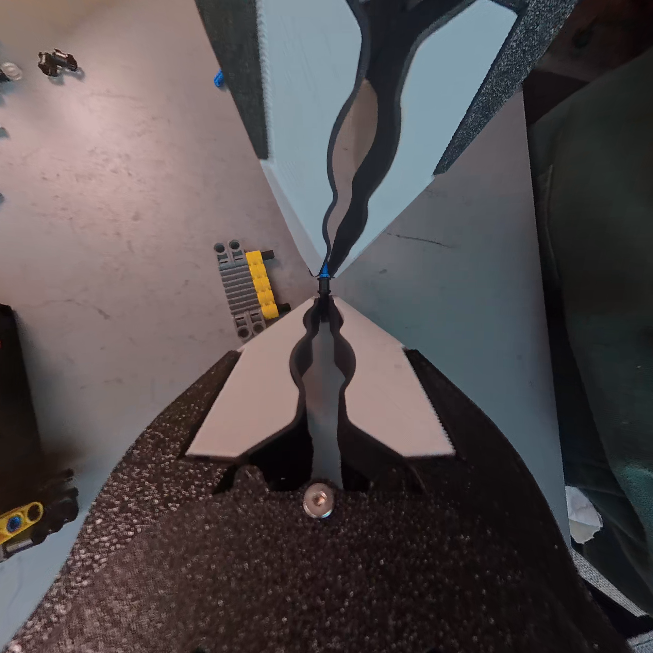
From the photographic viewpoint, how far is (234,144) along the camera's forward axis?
0.556 ft

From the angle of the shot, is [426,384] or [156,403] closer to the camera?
[426,384]

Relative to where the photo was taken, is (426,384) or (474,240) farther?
(474,240)

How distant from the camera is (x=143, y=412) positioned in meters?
0.136

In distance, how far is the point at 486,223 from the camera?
0.190 m

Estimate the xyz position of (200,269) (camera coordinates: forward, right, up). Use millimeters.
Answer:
(153, -70, 32)

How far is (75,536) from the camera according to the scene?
0.123 meters

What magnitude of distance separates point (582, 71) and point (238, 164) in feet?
6.689

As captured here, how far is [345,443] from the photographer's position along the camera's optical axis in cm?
7.6

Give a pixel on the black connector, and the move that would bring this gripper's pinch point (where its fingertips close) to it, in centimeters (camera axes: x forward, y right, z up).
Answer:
(323, 284), offset (-1.1, -0.2, 0.7)

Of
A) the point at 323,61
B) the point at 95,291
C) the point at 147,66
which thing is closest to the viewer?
the point at 323,61

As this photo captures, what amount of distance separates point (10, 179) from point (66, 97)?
5.8 centimetres

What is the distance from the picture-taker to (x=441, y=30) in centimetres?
6.8

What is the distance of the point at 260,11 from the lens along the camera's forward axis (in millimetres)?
60

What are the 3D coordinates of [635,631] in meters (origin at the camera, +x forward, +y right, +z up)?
(0.223, 0.251, -0.248)

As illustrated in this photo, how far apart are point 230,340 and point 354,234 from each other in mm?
86

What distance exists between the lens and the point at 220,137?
0.169 meters

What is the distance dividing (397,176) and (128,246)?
0.143 meters
